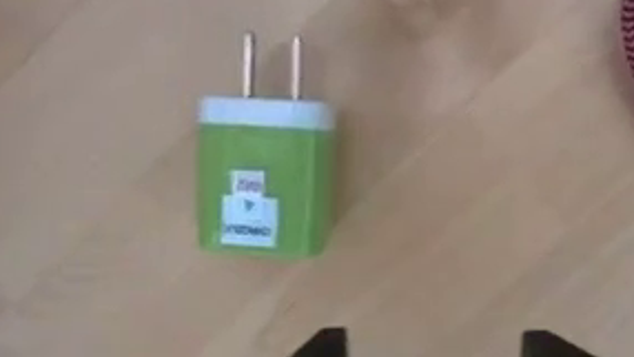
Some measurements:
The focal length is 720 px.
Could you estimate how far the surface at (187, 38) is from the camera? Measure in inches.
Approx. 7.8 inches.
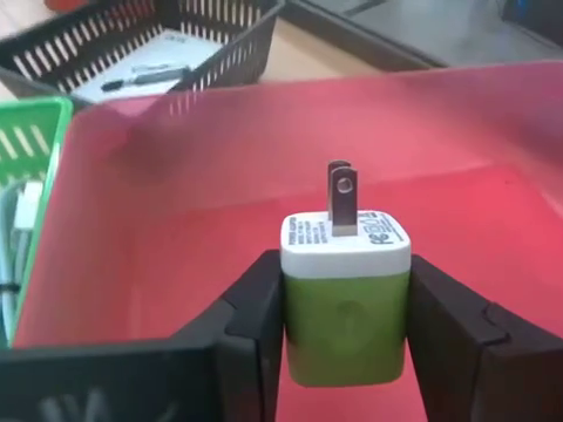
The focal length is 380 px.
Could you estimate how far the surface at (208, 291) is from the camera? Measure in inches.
Approx. 7.1 inches.
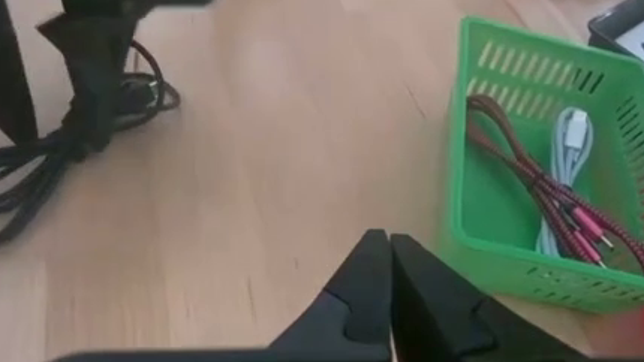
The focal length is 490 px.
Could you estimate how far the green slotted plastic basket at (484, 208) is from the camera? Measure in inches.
Approx. 10.2 inches.
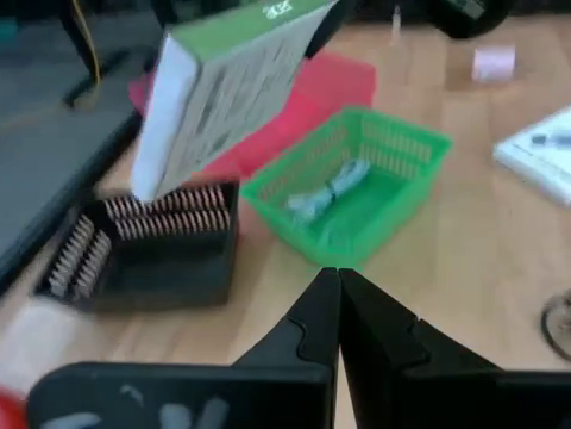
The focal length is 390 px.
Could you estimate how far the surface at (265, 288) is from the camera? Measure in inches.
Approx. 12.5 inches.
